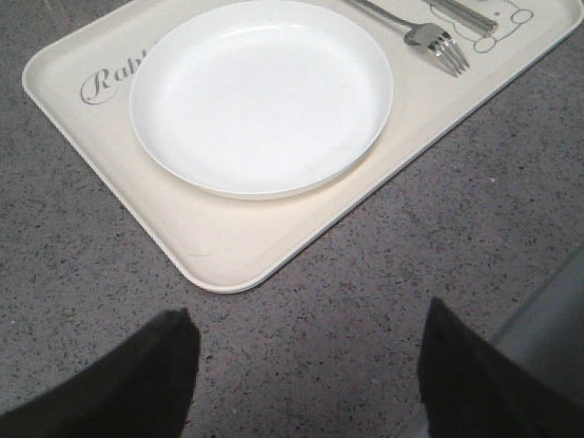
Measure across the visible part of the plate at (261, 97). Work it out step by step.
True span ≈ 18.3 cm
Edges: (130, 99), (391, 99)
Apparent span = 391 - 130 = 261 px
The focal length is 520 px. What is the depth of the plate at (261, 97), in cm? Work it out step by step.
Depth = focal length * true span / apparent span = 520 * 18.3 / 261 = 36.5 cm
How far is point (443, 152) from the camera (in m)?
0.356
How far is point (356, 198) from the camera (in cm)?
33.0
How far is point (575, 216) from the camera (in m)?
0.327
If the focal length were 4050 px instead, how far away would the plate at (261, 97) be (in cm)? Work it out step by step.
Depth = focal length * true span / apparent span = 4050 * 18.3 / 261 = 284.0 cm
